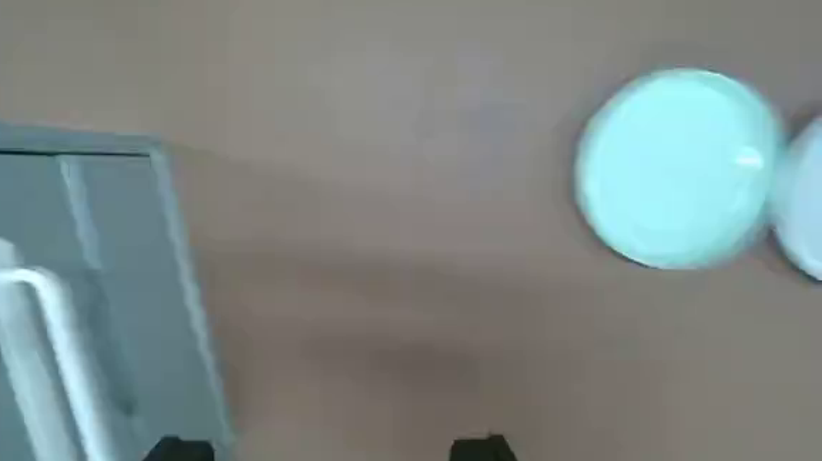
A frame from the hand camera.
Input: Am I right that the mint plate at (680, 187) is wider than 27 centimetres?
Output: No
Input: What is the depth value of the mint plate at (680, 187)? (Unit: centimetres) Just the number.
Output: 53.7
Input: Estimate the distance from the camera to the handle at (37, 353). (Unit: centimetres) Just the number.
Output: 34.6
